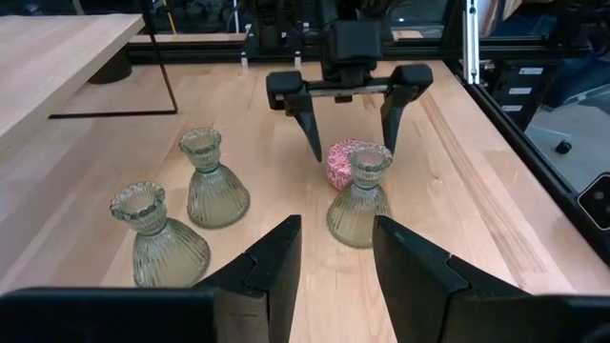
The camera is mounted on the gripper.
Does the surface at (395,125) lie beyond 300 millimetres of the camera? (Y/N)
Y.

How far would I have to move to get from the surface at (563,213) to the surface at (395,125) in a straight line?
Approximately 209 millimetres.

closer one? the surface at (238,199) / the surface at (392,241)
The surface at (392,241).

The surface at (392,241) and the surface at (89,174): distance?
Approximately 431 millimetres.

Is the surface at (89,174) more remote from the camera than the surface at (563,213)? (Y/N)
Y.

